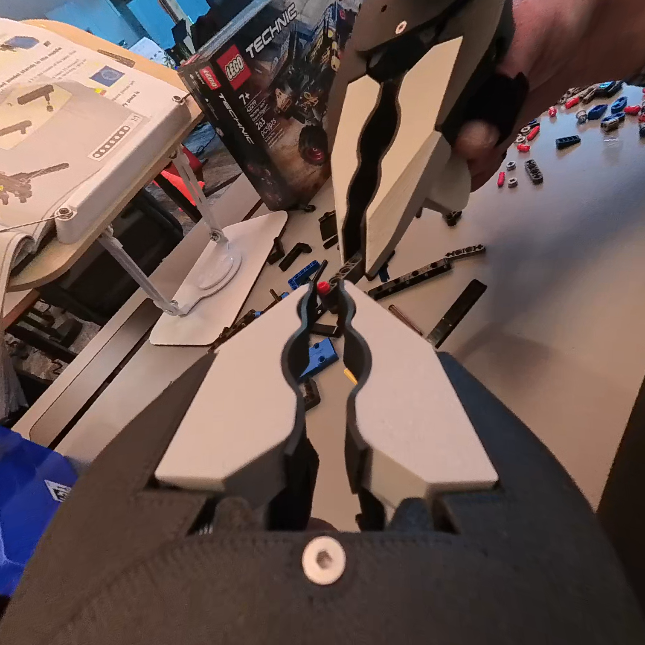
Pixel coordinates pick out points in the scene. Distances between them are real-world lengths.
Straight-line distance, the point at column 459, row 602 to the point at column 188, row 144?
551.5 centimetres

Please tell me the depth of the point at column 423, row 117 as seen from the camera.
14.4 centimetres

What is the depth value of the point at column 63, row 327?
281.4 centimetres

I want to know how far the point at column 481, row 315 is from the camera.
23.8 centimetres

